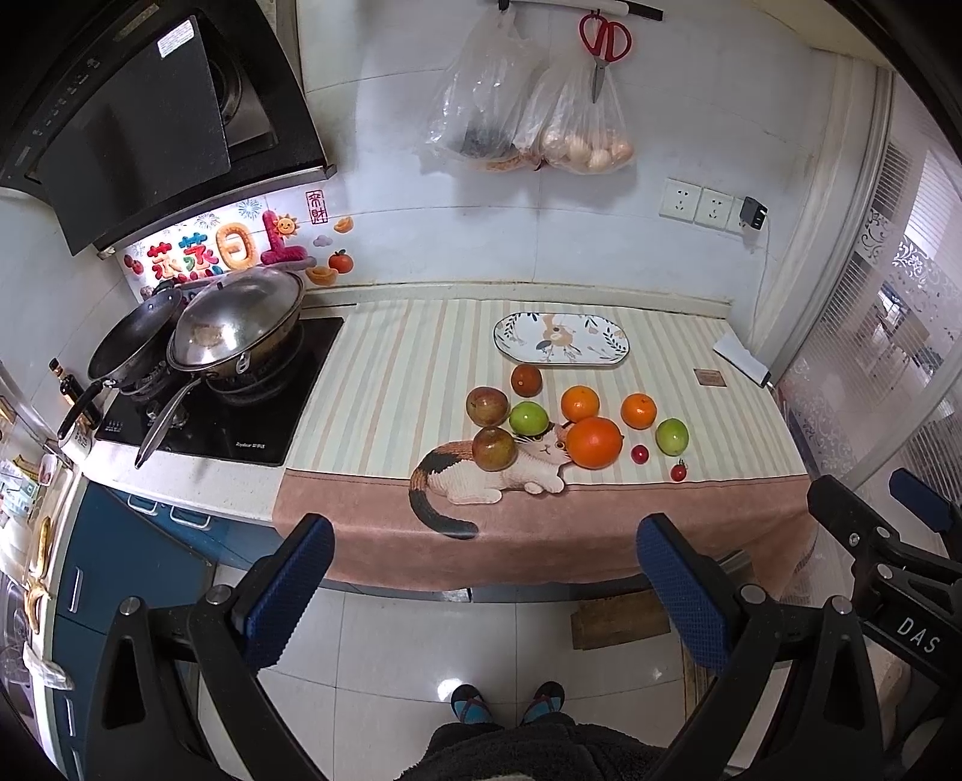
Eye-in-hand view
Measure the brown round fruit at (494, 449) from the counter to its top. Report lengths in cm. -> About 5.4 cm
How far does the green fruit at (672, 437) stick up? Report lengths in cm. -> About 4.7 cm
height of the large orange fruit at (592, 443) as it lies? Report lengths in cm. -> About 6.2 cm
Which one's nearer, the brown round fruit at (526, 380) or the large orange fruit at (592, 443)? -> The large orange fruit
